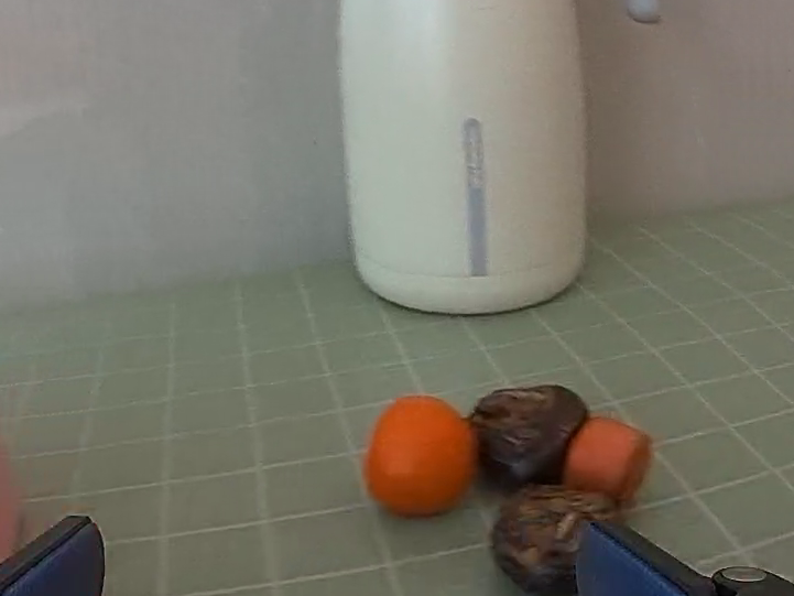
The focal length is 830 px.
**Question:** distance from camera to the orange fruit @ (420,462)? Roughly is fine. Tell me briefly.
**Answer:** Somewhere near 26 cm.

**Question:** distance from camera to the cream thermos jug? Roughly is fine. Tell me briefly.
**Answer:** Somewhere near 36 cm.

**Question:** How wide is the orange fruit @ (420,462) where the fingers would close on it? Roughly is fine. Tell me briefly.
**Answer:** Close to 4 cm.

